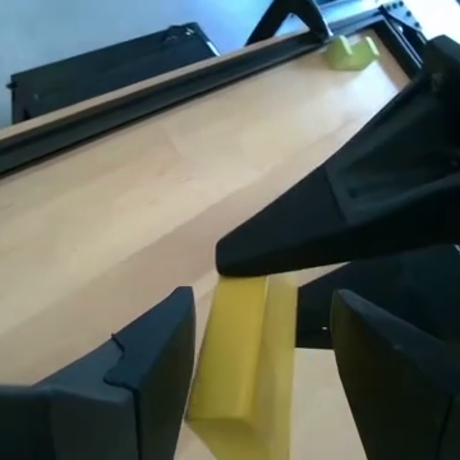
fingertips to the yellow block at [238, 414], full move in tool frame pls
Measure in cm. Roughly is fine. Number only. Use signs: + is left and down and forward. [1, 1, -3]
